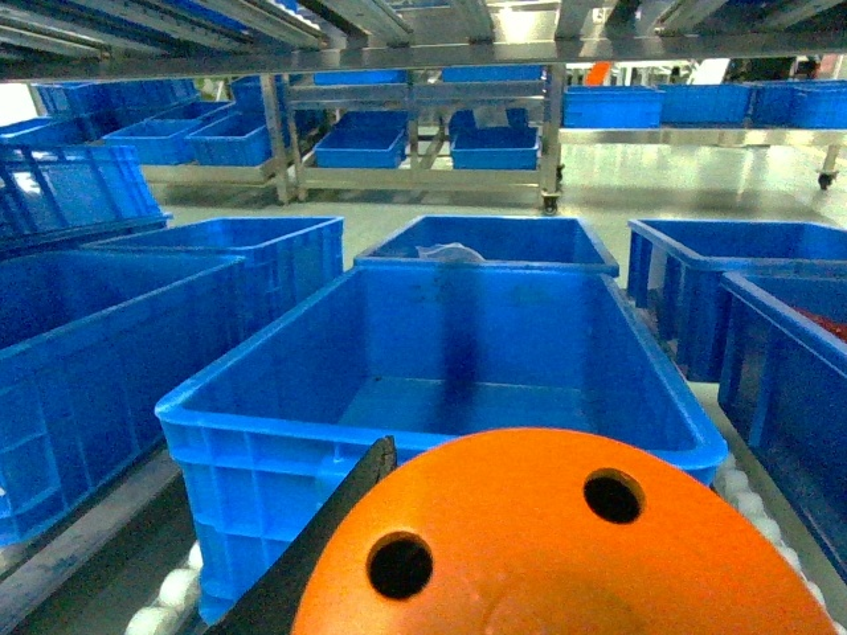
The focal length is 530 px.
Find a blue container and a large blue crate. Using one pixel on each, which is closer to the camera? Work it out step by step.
Blue container: pixel (548, 244), depth ≈ 107.9 cm
Large blue crate: pixel (103, 331), depth ≈ 49.7 cm
Depths: 49.7 < 107.9
Answer: large blue crate
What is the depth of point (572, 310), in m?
0.666
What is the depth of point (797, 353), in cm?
48.3
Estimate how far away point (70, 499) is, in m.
0.469
